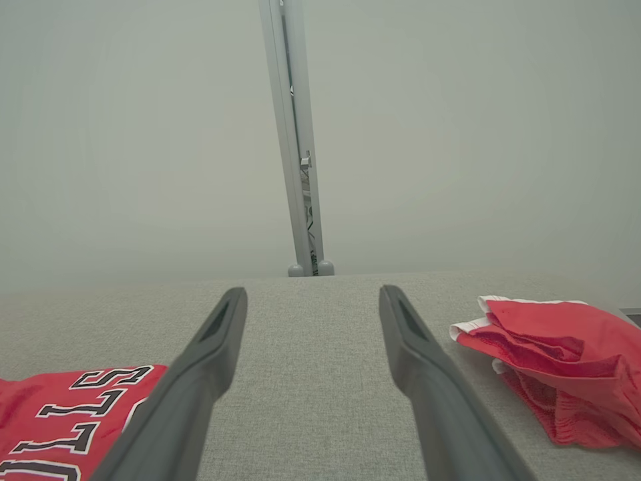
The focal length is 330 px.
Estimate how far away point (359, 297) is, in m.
0.43
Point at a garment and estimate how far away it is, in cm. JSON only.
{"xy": [610, 391], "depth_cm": 19.1}
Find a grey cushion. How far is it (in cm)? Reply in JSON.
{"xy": [313, 416], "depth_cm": 26.8}
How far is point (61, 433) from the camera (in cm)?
24.2
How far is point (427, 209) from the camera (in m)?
0.72
